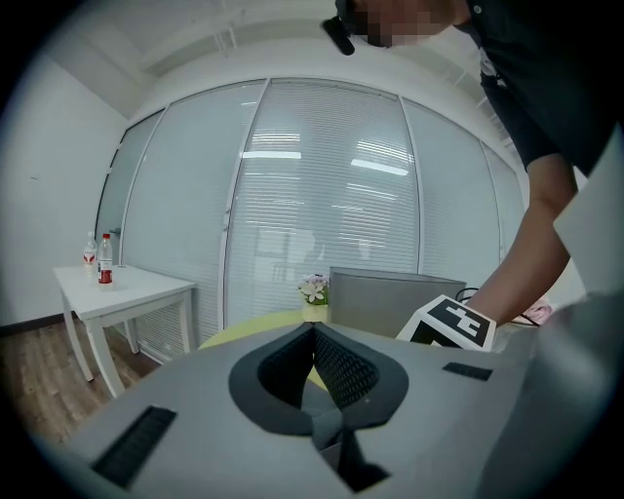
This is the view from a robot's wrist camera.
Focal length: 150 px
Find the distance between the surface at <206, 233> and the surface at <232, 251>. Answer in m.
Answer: Approximately 0.20 m
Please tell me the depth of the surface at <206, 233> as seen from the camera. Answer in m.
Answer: Approximately 0.73 m
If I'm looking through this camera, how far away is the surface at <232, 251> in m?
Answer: Approximately 0.74 m
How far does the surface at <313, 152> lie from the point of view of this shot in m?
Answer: Approximately 0.77 m
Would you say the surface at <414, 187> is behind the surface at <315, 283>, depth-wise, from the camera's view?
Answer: Yes
